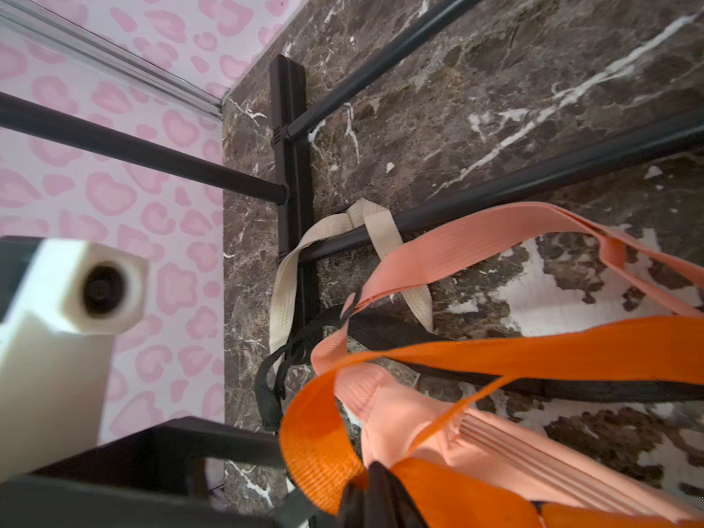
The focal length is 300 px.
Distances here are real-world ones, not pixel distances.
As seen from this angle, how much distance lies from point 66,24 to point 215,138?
247 millimetres

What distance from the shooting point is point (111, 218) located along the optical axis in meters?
0.454

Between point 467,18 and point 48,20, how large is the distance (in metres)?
0.587

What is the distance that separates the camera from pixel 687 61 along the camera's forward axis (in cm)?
15.8

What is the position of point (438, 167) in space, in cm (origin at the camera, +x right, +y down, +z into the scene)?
(6.8, -7.1, 23.7)

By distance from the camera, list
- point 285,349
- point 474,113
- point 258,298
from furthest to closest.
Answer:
point 258,298
point 285,349
point 474,113

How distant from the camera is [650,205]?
0.543 feet

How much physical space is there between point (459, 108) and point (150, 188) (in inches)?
19.70

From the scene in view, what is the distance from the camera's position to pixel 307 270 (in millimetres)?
307

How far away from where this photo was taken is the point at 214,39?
1.555 feet

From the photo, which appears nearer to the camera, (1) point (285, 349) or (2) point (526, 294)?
(2) point (526, 294)

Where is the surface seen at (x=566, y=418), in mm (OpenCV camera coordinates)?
(126, 85, 182)

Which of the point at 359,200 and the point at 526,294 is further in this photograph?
the point at 359,200

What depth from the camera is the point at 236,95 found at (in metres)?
0.515

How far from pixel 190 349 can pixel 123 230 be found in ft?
0.705

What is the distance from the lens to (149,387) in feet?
1.498

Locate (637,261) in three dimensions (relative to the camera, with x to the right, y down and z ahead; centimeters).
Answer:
(15.0, -0.1, 16.4)

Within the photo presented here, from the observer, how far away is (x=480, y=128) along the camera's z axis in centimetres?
21.9

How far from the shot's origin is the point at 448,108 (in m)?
0.237

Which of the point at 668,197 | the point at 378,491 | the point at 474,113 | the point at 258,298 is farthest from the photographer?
the point at 258,298

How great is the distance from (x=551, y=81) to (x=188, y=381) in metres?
0.592

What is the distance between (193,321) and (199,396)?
12.2 cm
